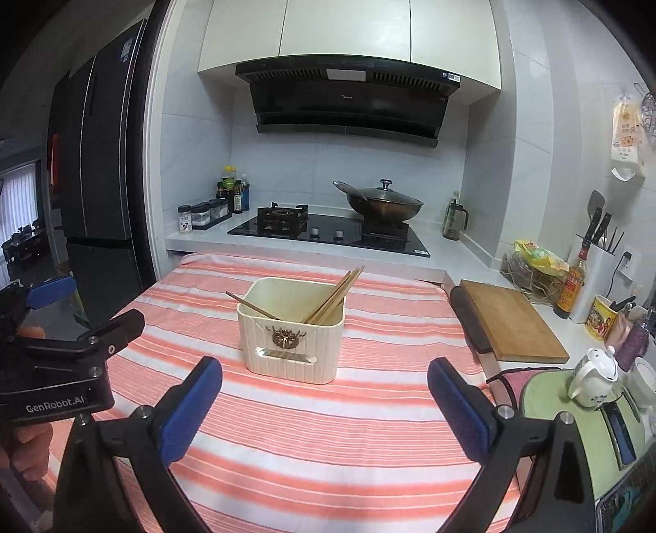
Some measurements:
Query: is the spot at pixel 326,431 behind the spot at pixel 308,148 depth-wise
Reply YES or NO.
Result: NO
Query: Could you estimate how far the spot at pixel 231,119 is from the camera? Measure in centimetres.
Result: 110.1
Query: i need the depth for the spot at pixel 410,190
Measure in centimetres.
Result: 117.6
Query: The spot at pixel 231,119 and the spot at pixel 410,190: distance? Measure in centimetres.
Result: 103.7
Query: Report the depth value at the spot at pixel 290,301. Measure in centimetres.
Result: 47.1
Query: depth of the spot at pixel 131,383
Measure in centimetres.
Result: 32.7
